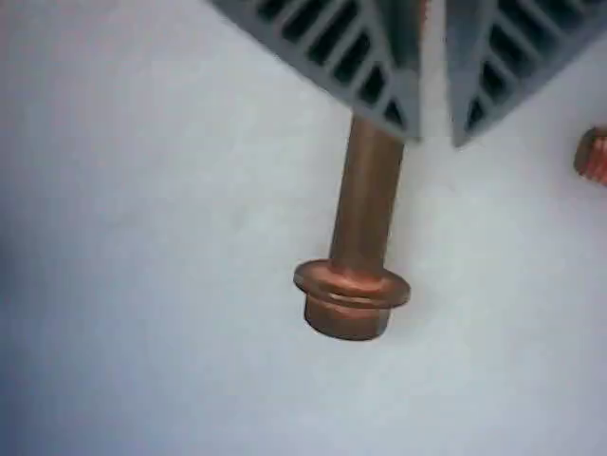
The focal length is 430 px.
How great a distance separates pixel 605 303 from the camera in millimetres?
172

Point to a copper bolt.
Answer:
[365,204]
